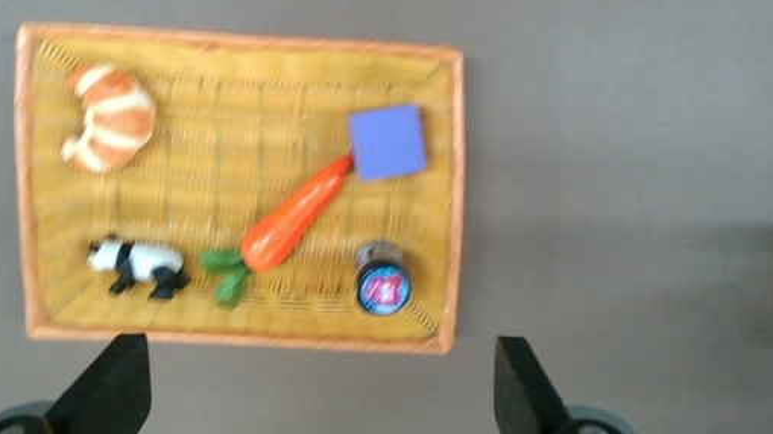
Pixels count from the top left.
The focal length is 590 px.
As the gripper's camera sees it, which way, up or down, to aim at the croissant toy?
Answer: Up.
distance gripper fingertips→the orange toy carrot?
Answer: 0.394 m.
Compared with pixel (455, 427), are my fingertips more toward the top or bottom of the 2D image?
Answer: Top.
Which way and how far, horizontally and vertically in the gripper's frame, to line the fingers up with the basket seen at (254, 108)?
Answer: 0.093 m left; 0.065 m up.
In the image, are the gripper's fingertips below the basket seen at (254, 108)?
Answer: Yes.
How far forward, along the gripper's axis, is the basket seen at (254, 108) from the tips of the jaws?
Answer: 0.423 m.
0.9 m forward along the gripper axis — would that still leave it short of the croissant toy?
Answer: No.
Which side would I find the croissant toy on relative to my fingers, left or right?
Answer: Left.
